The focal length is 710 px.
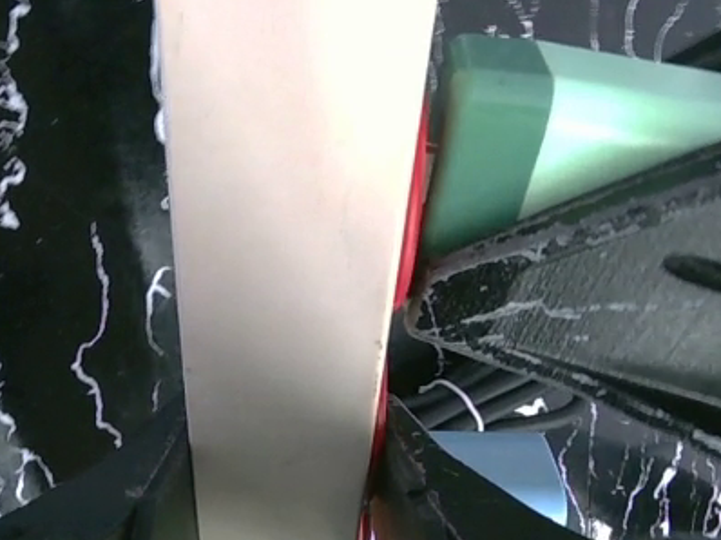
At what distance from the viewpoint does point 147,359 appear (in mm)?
213

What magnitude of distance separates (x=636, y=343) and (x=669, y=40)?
11.59 inches

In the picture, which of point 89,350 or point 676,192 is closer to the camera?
point 676,192

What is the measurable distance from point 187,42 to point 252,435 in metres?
0.06

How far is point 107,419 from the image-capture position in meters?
0.21

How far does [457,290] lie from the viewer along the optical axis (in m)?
0.10

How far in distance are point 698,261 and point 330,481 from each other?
61mm

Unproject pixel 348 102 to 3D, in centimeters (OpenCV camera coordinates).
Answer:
(-0.1, -1.8, 7.7)

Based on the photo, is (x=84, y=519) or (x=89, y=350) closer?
(x=84, y=519)

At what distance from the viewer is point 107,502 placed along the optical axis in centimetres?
8.2

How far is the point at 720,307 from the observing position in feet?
0.31

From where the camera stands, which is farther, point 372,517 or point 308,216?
point 372,517

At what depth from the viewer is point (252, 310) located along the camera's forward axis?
0.09m

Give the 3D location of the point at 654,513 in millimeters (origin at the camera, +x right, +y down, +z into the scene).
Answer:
(175, 146, 426)

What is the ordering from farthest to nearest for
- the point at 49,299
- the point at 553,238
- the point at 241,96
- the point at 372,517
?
the point at 49,299, the point at 372,517, the point at 553,238, the point at 241,96

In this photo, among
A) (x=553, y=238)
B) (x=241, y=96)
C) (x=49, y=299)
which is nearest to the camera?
(x=241, y=96)

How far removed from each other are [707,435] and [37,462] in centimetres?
17.6

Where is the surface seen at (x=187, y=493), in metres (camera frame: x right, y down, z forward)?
(-0.026, 0.034, 0.103)

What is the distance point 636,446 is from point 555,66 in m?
0.35

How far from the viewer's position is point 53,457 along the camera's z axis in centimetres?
20.0

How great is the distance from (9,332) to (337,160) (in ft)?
0.48

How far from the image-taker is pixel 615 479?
39.2 cm

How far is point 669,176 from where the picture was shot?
0.09 metres
